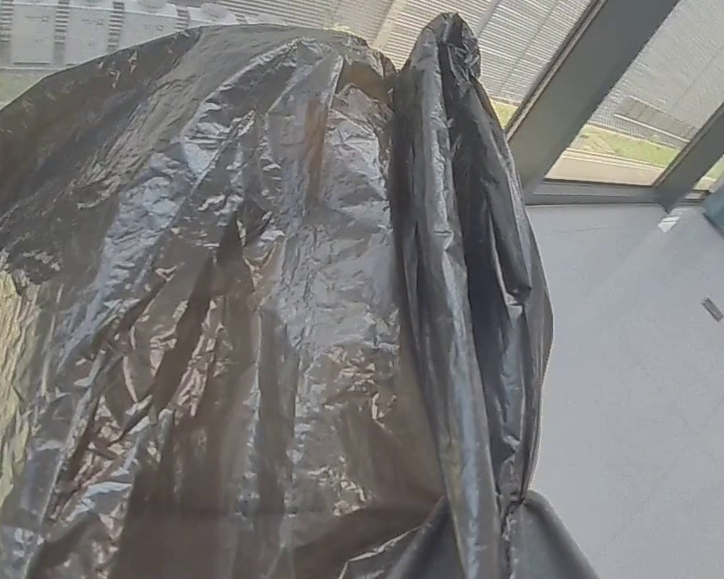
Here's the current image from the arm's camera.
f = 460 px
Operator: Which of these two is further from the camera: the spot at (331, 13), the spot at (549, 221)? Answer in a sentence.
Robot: It would be the spot at (549, 221).
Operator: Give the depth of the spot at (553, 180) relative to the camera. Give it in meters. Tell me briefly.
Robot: Roughly 1.61 meters from the viewpoint.
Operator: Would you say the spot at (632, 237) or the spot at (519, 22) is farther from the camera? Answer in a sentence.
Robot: The spot at (632, 237) is deeper.
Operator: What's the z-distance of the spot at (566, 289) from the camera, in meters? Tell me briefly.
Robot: Close to 1.29 meters.
